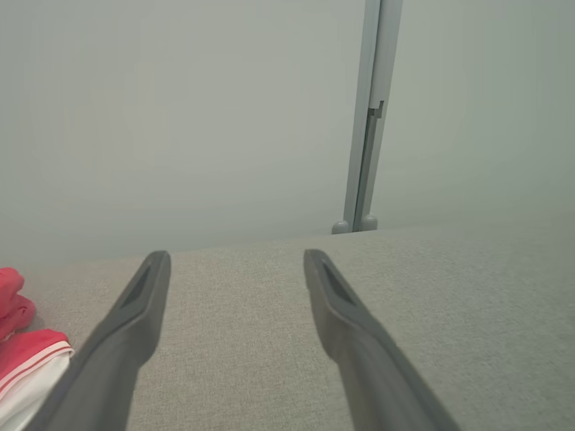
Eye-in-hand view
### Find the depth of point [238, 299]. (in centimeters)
35.0 cm

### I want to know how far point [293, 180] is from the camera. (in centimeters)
74.3 cm

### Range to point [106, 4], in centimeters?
52.3 cm

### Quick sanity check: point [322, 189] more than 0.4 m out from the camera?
yes

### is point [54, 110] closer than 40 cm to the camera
no

